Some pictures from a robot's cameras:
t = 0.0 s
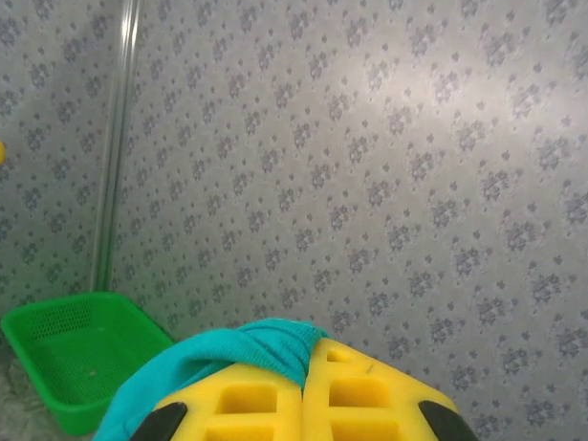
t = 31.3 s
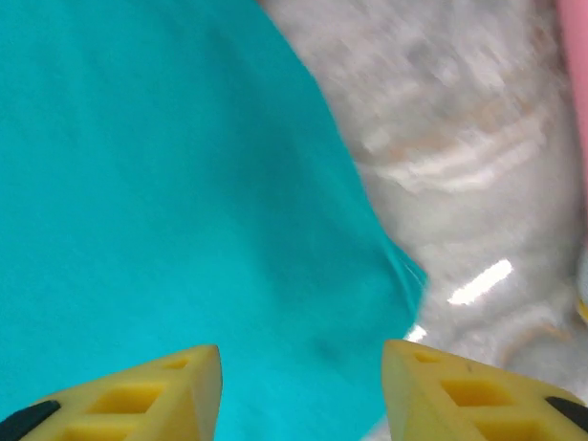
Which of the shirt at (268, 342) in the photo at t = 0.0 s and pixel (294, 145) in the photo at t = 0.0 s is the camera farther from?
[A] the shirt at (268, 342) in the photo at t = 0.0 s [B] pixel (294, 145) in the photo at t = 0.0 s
B
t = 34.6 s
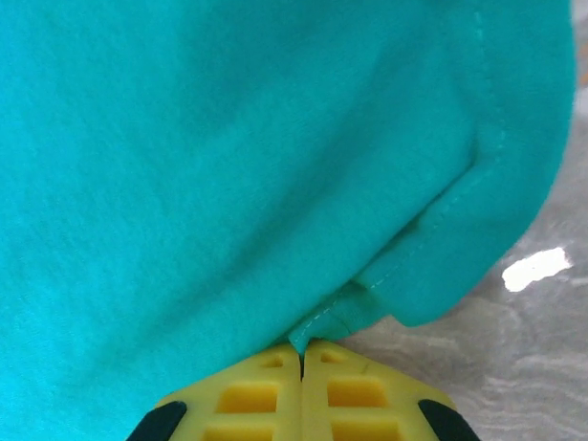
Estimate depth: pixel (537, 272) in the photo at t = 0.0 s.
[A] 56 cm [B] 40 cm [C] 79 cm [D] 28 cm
A
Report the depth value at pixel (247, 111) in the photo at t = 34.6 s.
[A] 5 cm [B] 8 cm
B
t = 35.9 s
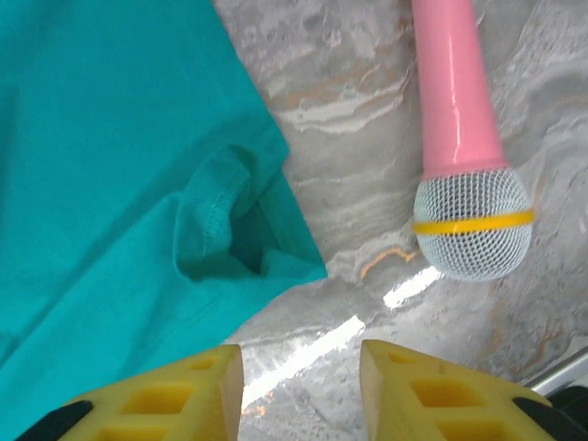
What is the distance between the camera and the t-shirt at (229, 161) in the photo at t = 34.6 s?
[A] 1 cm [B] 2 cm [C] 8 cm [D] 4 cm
C
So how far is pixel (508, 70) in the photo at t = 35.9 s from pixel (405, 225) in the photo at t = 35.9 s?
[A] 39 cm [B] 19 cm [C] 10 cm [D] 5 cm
C
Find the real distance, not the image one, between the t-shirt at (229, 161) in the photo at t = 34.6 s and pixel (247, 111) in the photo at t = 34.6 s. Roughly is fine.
1 cm
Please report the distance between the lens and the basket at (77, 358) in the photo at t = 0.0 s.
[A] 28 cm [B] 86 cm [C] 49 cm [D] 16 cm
B
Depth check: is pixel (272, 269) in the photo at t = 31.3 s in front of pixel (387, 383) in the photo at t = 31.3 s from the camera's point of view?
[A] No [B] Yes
A
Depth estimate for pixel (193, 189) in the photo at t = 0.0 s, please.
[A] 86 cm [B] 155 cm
A
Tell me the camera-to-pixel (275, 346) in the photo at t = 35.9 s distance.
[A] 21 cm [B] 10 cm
A
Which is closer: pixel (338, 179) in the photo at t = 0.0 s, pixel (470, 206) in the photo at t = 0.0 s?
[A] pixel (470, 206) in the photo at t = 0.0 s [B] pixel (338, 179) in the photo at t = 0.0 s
A
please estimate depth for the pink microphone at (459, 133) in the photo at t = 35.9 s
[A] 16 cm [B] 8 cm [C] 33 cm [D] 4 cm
A
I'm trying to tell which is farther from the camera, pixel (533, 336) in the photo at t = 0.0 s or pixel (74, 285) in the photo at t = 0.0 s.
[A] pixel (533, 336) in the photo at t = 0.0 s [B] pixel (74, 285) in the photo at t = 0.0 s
B
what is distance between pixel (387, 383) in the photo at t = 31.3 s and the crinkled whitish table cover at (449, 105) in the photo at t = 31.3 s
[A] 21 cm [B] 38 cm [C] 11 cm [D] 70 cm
C
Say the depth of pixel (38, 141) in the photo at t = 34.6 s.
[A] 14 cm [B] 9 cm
B
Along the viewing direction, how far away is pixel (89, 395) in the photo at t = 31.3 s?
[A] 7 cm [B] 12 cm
A
